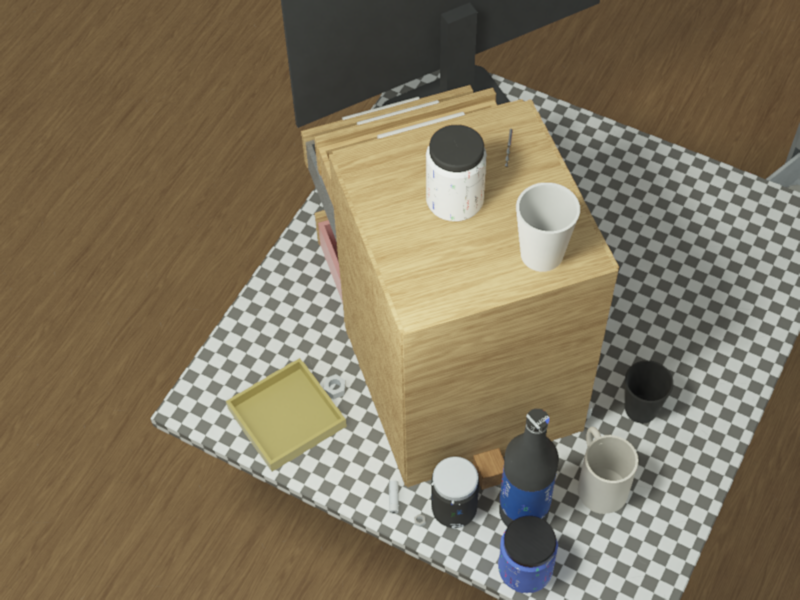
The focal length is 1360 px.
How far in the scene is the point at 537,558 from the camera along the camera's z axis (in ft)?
6.269

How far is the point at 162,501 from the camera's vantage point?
3.006m

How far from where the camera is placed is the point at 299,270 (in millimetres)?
2313

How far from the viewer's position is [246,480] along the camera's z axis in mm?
3031

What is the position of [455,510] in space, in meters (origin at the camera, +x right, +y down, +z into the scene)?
(0.081, 0.309, 1.994)

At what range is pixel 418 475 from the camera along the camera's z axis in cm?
207.0

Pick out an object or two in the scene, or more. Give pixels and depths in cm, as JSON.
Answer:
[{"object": "bottle", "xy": [529, 471], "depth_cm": 188.3}, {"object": "jar", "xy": [455, 172], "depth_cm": 171.6}]

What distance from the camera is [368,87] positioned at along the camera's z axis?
90.74 inches

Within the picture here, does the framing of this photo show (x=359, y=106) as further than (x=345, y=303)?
Yes

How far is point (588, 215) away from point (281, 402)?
635 millimetres

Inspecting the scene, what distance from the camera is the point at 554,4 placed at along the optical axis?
7.809 feet

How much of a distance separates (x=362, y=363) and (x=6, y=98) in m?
1.900

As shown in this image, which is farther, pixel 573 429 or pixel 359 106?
pixel 359 106

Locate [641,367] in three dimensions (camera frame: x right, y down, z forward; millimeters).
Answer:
(375, 105, 2112)

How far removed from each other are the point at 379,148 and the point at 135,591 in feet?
4.658

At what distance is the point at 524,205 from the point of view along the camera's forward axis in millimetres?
1719

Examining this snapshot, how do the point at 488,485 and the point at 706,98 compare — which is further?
the point at 706,98

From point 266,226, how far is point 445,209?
1674mm
